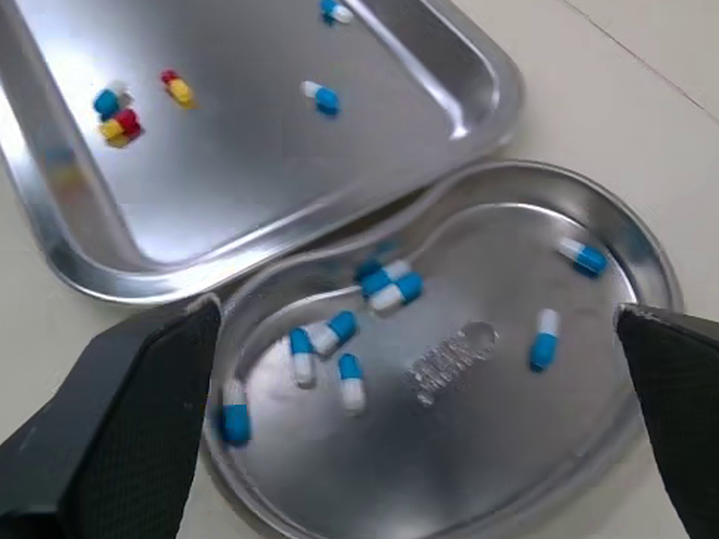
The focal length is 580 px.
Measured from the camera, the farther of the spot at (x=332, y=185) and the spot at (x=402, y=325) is the spot at (x=332, y=185).
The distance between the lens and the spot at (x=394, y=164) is 257 mm.
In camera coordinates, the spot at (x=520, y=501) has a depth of 173 mm.
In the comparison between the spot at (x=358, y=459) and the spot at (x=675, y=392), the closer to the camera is the spot at (x=675, y=392).
